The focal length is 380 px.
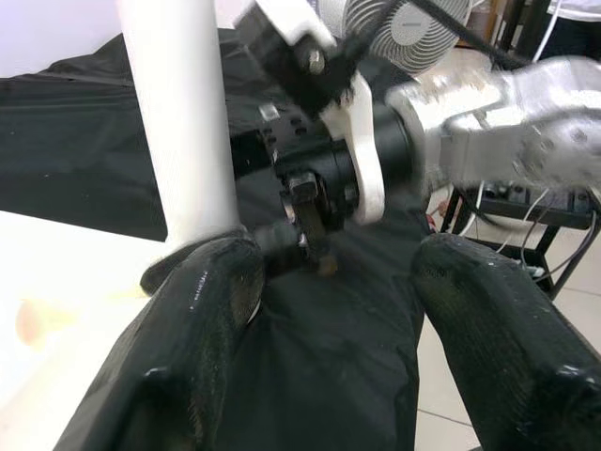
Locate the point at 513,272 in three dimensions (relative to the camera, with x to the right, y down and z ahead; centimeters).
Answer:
(3.9, 0.9, 7.0)

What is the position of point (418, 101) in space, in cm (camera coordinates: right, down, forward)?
(5.8, -6.2, 18.8)

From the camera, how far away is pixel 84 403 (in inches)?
2.34

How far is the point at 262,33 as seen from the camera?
0.14 meters

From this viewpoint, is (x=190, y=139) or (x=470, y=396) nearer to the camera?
(x=470, y=396)

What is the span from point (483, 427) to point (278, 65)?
5.00 inches

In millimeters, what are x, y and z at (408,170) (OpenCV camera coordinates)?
(56, -29, 197)

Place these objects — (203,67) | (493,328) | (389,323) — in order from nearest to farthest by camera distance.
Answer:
(493,328) < (203,67) < (389,323)

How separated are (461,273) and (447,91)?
0.14 meters

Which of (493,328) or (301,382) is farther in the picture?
(301,382)

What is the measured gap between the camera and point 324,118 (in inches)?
7.22

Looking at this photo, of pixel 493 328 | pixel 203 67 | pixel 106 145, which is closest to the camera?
pixel 493 328

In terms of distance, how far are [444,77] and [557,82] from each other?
53mm

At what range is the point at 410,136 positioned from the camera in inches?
7.53

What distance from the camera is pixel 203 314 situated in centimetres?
6.4

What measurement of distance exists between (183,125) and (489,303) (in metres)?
0.14

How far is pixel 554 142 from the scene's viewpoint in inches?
7.09

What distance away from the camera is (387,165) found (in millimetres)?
190

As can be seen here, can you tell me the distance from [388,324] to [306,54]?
0.17 m

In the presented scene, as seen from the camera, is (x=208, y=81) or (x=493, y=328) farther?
(x=208, y=81)

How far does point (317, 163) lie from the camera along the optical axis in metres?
0.18

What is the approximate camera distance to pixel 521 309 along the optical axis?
0.206 feet

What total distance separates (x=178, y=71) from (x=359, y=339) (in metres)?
0.18
